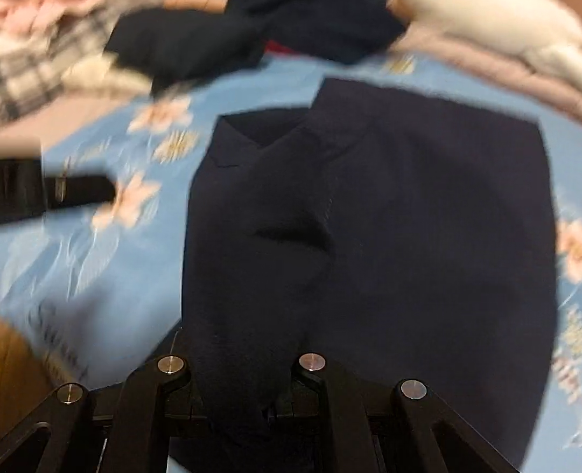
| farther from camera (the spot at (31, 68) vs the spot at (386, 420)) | the spot at (31, 68) |
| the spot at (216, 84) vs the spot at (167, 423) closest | the spot at (167, 423) |
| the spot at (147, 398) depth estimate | 6.5 cm |
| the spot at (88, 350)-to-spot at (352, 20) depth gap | 33.2 cm |
